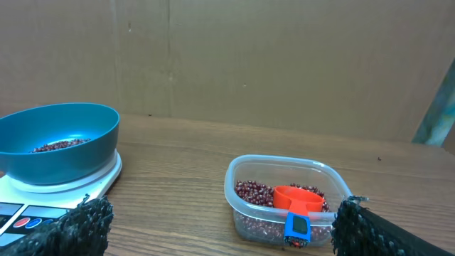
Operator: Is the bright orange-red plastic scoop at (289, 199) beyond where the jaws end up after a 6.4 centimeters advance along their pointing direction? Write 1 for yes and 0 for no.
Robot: 1
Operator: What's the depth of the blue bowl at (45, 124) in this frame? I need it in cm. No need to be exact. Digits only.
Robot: 38
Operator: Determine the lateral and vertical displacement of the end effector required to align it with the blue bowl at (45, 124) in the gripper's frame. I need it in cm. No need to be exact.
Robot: left 31 / down 9
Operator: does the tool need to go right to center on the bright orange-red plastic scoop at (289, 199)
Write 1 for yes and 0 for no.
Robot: 1
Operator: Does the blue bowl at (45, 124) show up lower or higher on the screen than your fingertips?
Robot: higher
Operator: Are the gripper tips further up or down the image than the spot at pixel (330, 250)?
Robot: up
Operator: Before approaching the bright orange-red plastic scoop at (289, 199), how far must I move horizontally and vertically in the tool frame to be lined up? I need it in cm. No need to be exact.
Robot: right 8 / down 12
